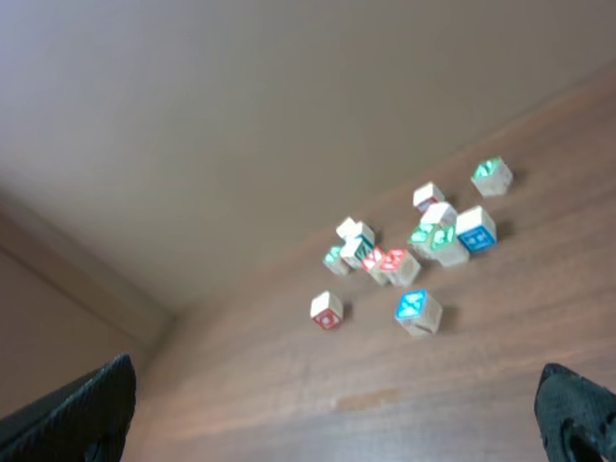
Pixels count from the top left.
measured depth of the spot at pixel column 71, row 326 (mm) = 978
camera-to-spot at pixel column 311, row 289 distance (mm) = 642
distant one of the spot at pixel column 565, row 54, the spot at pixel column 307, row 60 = spot at pixel column 307, row 60
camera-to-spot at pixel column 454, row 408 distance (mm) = 319
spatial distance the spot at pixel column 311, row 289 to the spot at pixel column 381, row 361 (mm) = 239
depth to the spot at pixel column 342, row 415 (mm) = 408
